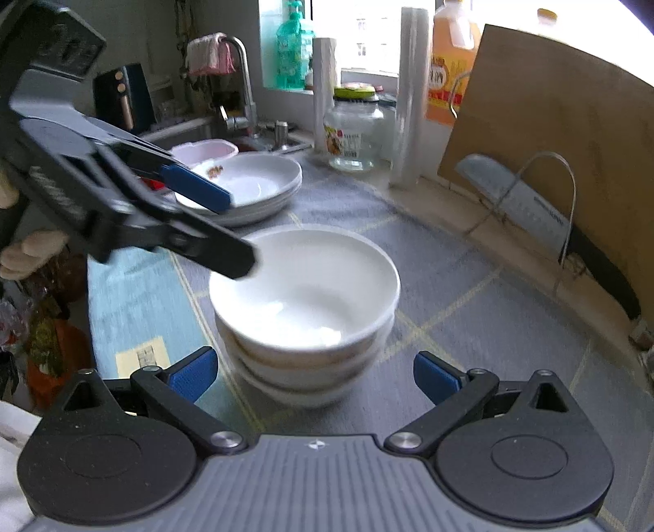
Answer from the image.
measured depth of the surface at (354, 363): 156 millimeters.
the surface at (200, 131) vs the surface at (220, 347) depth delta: 692 millimeters.
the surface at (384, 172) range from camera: 513 millimeters.
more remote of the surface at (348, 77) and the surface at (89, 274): The surface at (348, 77).
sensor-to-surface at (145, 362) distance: 234 millimeters.
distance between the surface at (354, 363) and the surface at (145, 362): 192 millimeters.
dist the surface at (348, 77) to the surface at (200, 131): 573 millimeters.
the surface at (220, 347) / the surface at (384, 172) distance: 417 millimeters.
